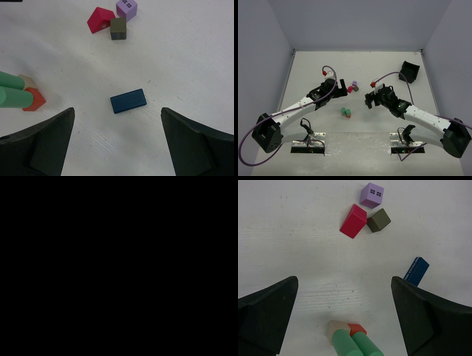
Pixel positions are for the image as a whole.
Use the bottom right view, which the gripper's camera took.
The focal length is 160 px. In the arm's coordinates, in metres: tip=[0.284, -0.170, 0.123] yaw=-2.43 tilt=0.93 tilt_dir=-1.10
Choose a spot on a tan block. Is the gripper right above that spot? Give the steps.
Tan block: at (336, 328)
Going straight down, the gripper lands at: (322, 278)
Error right in the image ≈ 0.020 m
Error up in the image ≈ -0.078 m
Image right, in the arm's axes = (cos(yaw), sin(yaw)) = (cos(-2.43), sin(-2.43)) = (-0.757, -0.653)
Image up, in the arm's axes = (-sin(yaw), cos(yaw)) = (0.653, -0.757)
Move = error right * image right + error up * image up = 0.020 * (-0.757, -0.653) + (-0.078) * (0.653, -0.757) = (-0.066, 0.046) m
Target = tip + move = (0.284, -0.170) + (-0.066, 0.046) = (0.218, -0.124) m
Length of the move = sqrt((-0.066)^2 + 0.046^2) = 0.080 m
Lined up (within 0.02 m)? 0.080 >= 0.02, so no
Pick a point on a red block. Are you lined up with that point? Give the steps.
Red block: at (357, 328)
Going straight down, the gripper lands at: (322, 278)
Error right in the image ≈ 0.059 m
Error up in the image ≈ -0.085 m
Image right, in the arm's axes = (cos(yaw), sin(yaw)) = (cos(-2.43), sin(-2.43)) = (-0.757, -0.653)
Image up, in the arm's axes = (-sin(yaw), cos(yaw)) = (0.653, -0.757)
Move = error right * image right + error up * image up = 0.059 * (-0.757, -0.653) + (-0.085) * (0.653, -0.757) = (-0.100, 0.026) m
Target = tip + move = (0.284, -0.170) + (-0.100, 0.026) = (0.184, -0.144) m
Length of the move = sqrt((-0.100)^2 + 0.026^2) = 0.103 m
Lined up (within 0.02 m)? 0.103 >= 0.02, so no
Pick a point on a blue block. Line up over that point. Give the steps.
Blue block: at (417, 270)
Going straight down, the gripper lands at: (322, 278)
Error right in the image ≈ 0.190 m
Error up in the image ≈ 0.015 m
Image right, in the arm's axes = (cos(yaw), sin(yaw)) = (cos(-2.43), sin(-2.43)) = (-0.757, -0.653)
Image up, in the arm's axes = (-sin(yaw), cos(yaw)) = (0.653, -0.757)
Move = error right * image right + error up * image up = 0.190 * (-0.757, -0.653) + 0.015 * (0.653, -0.757) = (-0.134, -0.135) m
Target = tip + move = (0.284, -0.170) + (-0.134, -0.135) = (0.150, -0.305) m
Length of the move = sqrt((-0.134)^2 + (-0.135)^2) = 0.190 m
Lined up already (within 0.02 m)? 0.190 >= 0.02, so no
